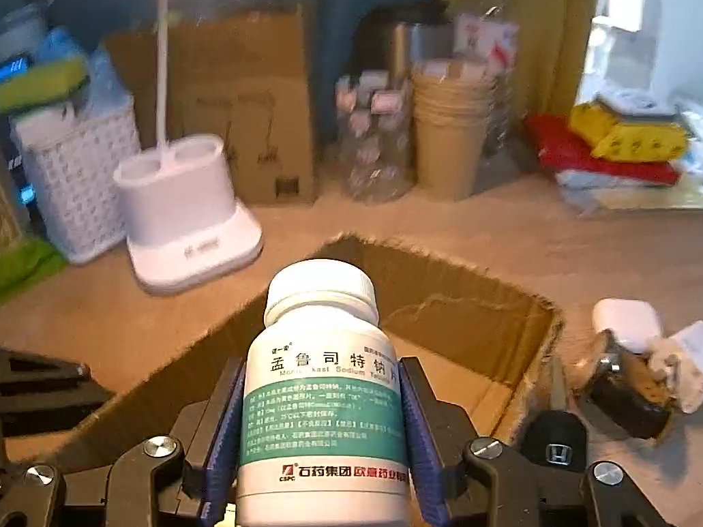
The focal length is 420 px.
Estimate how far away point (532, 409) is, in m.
0.202
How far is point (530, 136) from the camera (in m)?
0.402
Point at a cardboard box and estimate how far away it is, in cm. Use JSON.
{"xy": [238, 73], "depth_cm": 29.8}
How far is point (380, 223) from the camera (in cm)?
35.0
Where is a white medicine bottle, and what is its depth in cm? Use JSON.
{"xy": [321, 474], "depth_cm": 7.7}
